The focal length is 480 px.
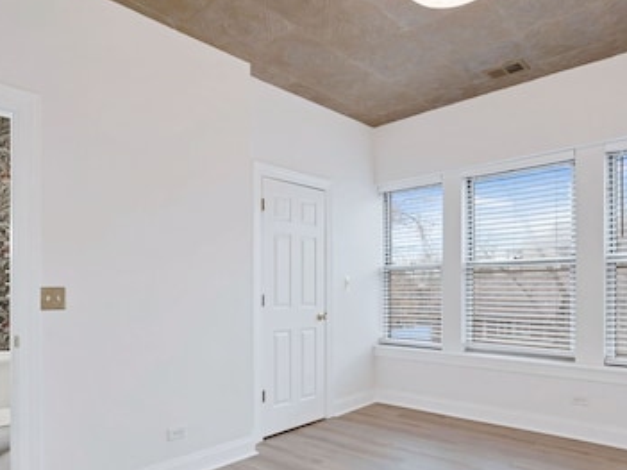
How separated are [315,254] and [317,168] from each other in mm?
798

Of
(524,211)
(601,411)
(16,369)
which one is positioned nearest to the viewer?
(16,369)

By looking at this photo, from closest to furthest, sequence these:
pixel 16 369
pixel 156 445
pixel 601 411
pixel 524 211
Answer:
pixel 16 369, pixel 156 445, pixel 601 411, pixel 524 211

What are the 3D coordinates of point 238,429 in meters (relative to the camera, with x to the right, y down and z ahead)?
(-0.54, 1.42, 3.40)

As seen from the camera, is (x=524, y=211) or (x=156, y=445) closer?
(x=156, y=445)

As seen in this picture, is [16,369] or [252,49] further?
[252,49]

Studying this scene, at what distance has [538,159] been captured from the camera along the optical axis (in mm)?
4062

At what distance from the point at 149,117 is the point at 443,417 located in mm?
3505

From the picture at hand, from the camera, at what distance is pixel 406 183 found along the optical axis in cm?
499

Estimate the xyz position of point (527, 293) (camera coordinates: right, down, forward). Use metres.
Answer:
(1.89, 0.53, 4.11)

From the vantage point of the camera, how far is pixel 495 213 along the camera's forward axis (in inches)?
173

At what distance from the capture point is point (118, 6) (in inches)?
120

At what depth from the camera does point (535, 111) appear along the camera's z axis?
4.09m

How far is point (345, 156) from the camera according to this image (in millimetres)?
4902

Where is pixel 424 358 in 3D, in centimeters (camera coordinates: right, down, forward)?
(111, 123, 462)

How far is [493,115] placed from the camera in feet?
14.2

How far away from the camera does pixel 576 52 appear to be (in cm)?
362

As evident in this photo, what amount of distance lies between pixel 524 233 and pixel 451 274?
76 cm

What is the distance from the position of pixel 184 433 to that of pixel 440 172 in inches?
128

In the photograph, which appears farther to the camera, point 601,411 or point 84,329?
point 601,411

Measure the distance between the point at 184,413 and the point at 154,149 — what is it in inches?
67.4

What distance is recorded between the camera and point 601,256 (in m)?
3.65

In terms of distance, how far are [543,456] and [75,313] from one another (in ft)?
10.6
